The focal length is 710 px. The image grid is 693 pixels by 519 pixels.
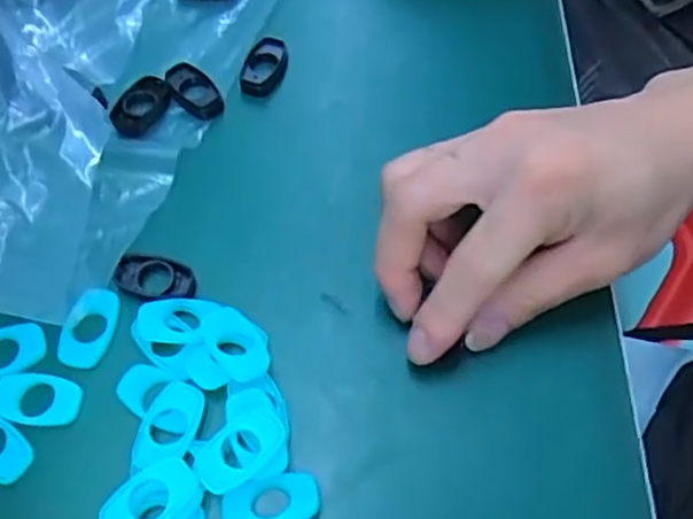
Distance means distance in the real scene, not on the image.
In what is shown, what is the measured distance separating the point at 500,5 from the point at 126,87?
20.2 centimetres

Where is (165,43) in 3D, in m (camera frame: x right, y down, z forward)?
(-0.091, -0.109, 0.358)

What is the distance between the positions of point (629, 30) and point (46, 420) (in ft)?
1.551

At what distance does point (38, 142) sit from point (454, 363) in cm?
17.6

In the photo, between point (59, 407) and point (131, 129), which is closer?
point (59, 407)

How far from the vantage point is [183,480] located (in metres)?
0.240

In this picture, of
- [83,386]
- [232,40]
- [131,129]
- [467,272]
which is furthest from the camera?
[232,40]

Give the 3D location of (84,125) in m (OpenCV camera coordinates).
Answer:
(-0.100, -0.051, 0.270)

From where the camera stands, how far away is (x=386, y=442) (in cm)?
26.2

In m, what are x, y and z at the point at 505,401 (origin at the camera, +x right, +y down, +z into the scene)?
(0.061, 0.054, 0.270)

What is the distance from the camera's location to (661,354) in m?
0.444

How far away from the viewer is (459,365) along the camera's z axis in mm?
275

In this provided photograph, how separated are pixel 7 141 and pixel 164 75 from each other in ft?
0.323

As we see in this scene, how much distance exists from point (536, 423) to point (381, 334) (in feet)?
0.221

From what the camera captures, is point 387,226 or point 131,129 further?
point 131,129

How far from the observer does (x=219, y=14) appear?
365mm

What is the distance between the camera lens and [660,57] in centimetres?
52.3

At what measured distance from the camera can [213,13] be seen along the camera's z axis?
366mm

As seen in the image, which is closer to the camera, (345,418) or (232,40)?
(345,418)

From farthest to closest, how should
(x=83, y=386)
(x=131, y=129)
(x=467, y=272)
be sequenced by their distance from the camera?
(x=131, y=129) > (x=83, y=386) > (x=467, y=272)

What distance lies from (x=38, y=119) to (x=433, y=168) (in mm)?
145

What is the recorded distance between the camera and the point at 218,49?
1.154 feet

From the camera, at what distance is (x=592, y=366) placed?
27.0cm
